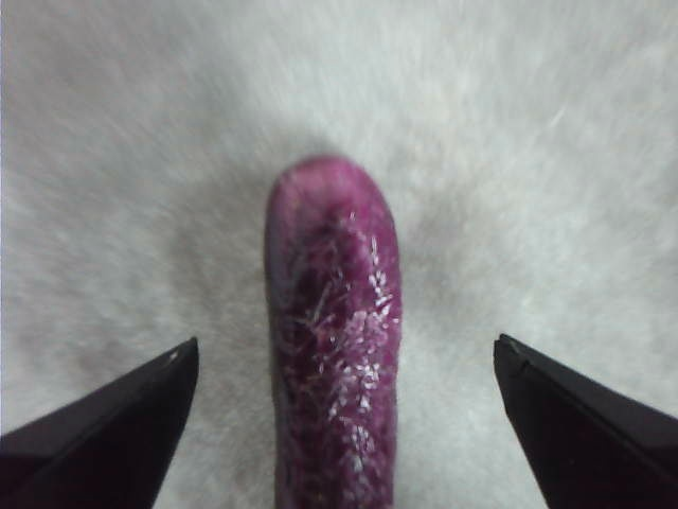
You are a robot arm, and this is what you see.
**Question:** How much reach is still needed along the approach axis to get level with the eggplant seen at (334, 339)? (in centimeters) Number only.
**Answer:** 0.8

